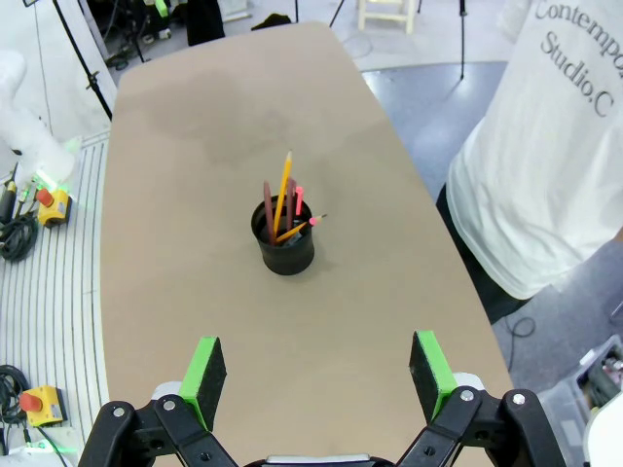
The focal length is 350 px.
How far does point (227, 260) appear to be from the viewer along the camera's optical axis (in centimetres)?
55.4

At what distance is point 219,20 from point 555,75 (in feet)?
6.33

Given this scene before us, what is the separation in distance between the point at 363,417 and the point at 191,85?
78.8 cm

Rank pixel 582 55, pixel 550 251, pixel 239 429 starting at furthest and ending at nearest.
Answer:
pixel 550 251 > pixel 239 429 > pixel 582 55

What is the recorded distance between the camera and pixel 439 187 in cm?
176.3

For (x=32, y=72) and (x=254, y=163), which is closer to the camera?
(x=254, y=163)

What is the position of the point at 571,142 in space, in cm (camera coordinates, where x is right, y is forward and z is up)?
(35.0, 37.2, 13.4)

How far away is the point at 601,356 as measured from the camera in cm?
105.7

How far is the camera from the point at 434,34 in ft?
8.08

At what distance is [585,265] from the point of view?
59.02 inches

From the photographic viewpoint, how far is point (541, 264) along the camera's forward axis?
525 mm

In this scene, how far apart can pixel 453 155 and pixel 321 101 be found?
1.41 meters

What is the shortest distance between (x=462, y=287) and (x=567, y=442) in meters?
1.31

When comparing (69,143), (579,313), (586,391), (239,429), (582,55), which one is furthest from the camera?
(579,313)

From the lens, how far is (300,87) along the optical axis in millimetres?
739

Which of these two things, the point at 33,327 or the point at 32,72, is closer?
the point at 33,327

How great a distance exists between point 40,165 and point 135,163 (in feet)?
1.20

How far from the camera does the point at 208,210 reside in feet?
1.96

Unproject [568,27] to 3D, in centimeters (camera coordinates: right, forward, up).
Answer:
(33.2, 30.6, 27.7)

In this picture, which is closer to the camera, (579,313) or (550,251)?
(550,251)

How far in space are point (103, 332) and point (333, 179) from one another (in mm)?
477

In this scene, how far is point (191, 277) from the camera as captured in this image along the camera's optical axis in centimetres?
54.3

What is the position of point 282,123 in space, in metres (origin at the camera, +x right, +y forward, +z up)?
(-0.059, 0.687, 0.241)
